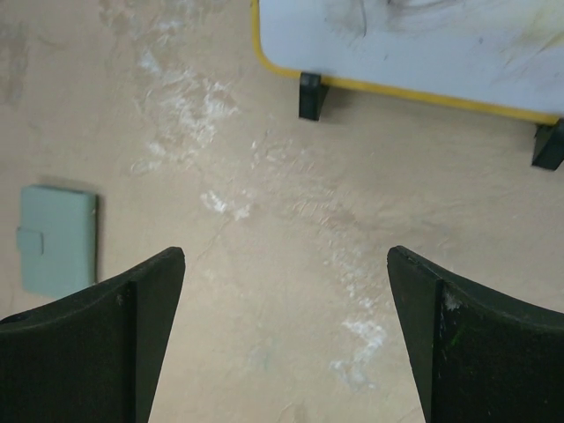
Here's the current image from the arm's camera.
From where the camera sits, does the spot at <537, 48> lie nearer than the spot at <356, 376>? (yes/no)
Yes
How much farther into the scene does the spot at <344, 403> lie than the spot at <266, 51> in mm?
~50 mm
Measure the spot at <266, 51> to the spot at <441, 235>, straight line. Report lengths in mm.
~172 mm
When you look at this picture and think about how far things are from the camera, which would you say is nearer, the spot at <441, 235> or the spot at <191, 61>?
The spot at <441, 235>
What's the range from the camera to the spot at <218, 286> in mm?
~297 mm
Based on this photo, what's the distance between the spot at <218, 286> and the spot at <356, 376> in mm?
~133 mm
